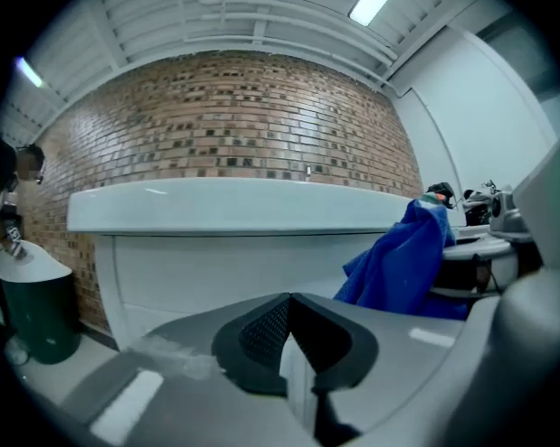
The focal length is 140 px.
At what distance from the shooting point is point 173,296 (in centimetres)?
12.1

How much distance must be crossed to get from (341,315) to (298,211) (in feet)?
0.264

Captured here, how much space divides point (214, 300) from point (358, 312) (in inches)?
5.42

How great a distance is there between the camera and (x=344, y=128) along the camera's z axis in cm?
75.4

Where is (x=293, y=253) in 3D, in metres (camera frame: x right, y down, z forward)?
(0.015, 0.034, 0.150)

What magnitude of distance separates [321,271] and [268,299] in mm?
86

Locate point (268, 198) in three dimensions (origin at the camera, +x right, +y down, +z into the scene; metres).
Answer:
(-0.009, -0.020, 0.107)

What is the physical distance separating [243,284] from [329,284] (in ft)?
0.336

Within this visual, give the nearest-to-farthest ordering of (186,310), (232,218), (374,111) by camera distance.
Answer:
(232,218) → (186,310) → (374,111)

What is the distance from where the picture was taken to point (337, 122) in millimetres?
749

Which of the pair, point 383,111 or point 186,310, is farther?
point 383,111

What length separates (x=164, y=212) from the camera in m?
0.088

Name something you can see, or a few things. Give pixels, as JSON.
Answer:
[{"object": "bunched blue cloth", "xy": [399, 265]}]

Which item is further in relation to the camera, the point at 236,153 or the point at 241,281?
the point at 236,153

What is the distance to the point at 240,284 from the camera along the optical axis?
0.137 meters

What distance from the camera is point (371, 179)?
755mm

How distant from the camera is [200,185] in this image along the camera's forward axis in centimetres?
9.6

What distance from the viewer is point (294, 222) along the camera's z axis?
0.359ft
